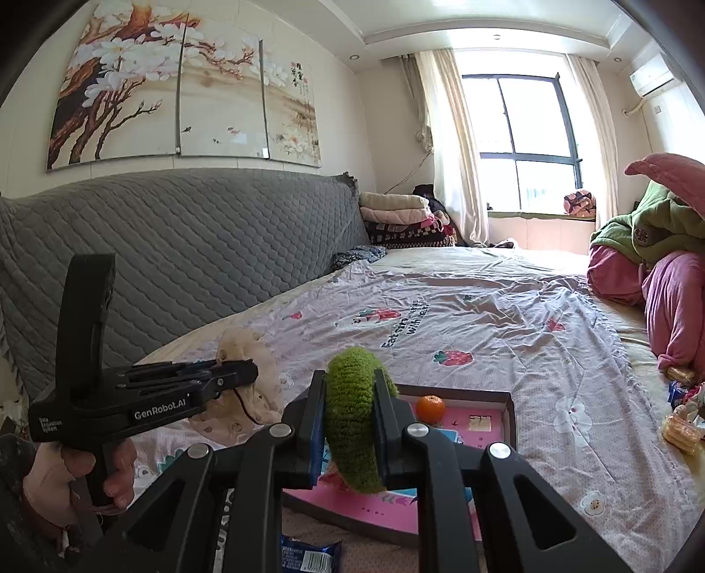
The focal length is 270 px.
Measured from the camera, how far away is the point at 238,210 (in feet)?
3.169

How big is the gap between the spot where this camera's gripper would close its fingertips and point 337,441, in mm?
38

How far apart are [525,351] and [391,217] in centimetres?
164.0

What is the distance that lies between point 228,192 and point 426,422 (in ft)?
3.387

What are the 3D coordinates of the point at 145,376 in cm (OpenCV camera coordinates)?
(-16.0, 5.3, 16.2)

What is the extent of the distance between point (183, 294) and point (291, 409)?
2.717ft

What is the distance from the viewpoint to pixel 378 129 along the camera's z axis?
2.502 metres

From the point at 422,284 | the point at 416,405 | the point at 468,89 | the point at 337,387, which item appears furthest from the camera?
the point at 468,89

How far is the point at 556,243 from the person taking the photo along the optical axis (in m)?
2.154

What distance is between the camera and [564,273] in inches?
32.26

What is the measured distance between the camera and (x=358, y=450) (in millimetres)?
94

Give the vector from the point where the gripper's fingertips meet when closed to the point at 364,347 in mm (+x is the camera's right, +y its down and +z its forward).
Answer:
(30, 46, 451)

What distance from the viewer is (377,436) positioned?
80 millimetres

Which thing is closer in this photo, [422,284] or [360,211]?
[422,284]

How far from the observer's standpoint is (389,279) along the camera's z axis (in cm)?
102.3

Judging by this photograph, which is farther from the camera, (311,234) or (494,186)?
(494,186)

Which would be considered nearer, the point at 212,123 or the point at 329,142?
the point at 212,123

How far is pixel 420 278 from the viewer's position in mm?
994

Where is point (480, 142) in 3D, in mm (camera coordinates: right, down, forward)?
(1645, -2099, 2649)

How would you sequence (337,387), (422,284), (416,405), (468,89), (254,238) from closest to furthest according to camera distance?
1. (337,387)
2. (416,405)
3. (422,284)
4. (254,238)
5. (468,89)

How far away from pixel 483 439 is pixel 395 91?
325.6 centimetres

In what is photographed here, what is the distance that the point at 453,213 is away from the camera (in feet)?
7.761

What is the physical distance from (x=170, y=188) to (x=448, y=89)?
2716mm

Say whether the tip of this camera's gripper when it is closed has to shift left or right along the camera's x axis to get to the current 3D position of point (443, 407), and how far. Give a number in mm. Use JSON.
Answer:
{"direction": "right", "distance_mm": 124}

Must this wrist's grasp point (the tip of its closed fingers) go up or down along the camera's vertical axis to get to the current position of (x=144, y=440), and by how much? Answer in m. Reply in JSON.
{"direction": "down", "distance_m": 0.167}

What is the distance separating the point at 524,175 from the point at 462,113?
49.04 inches

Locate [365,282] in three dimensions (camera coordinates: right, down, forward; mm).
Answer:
(58, -97, 1016)
